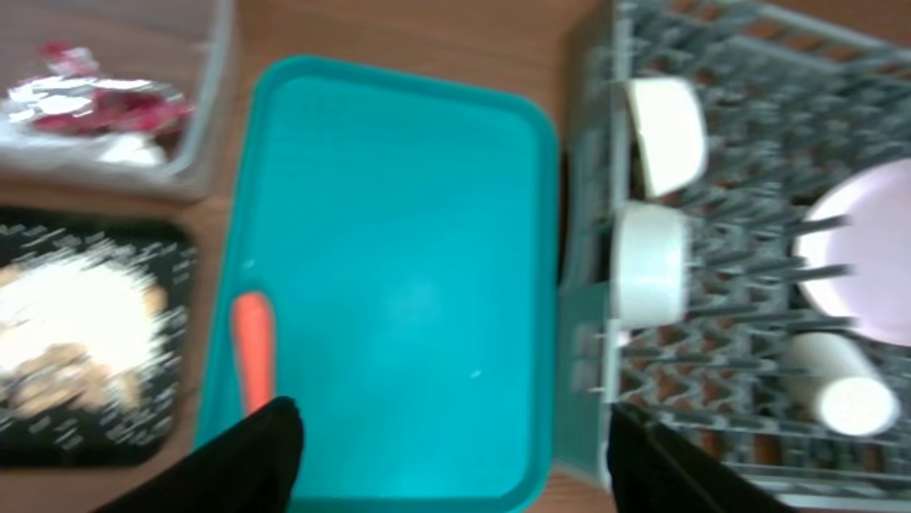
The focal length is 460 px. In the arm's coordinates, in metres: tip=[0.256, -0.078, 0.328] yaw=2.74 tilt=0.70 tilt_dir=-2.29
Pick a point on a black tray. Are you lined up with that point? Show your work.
Black tray: at (71, 436)
Spot straight below the gripper: (357, 368)
Error right in the picture: about -0.213 m
Error up in the picture: about -0.054 m
Picture right, in the arm's axes = (cos(yaw), sin(yaw)) = (cos(2.74), sin(2.74)) = (-0.920, 0.391)
Picture up, in the arm's axes = (-sin(yaw), cos(yaw)) = (-0.391, -0.920)
Move = error right * picture right + error up * picture up = -0.213 * (-0.920, 0.391) + (-0.054) * (-0.391, -0.920) = (0.217, -0.034) m
Goal = tip + move = (0.256, -0.078) + (0.217, -0.034) = (0.473, -0.112) m
Distance to move = sqrt(0.217^2 + (-0.034)^2) = 0.220 m
Lined up (within 0.02 m)? 0.220 >= 0.02, so no
